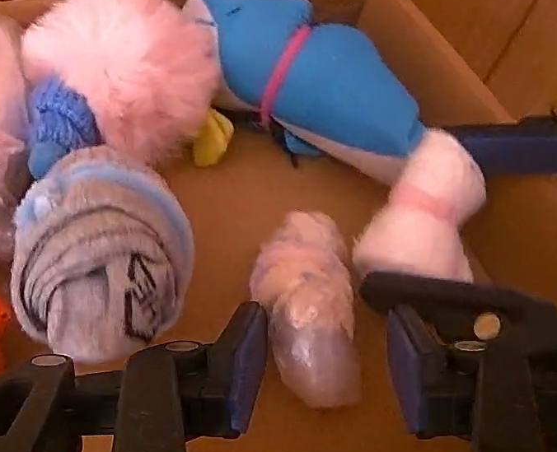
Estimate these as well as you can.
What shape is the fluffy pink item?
Roughly round, like a ball
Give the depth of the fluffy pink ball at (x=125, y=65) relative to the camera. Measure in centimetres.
17.6 centimeters
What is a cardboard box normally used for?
It is used for storing or carrying things.
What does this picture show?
Dark gripper jaws reach over a brown box holding a fluffy pink ball, a blue plush item, a rolled grey sock and other soft or plastic-wrapped items.
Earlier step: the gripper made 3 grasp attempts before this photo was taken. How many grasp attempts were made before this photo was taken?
3 attempts
